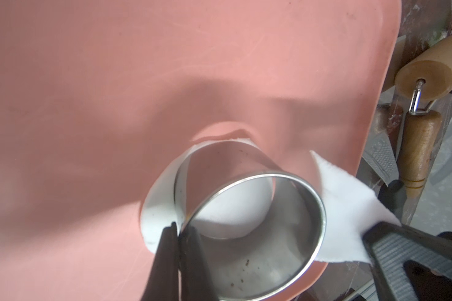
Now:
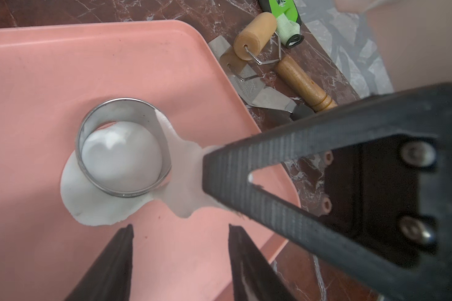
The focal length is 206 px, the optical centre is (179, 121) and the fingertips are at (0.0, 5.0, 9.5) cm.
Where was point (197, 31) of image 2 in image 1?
[399, 18]
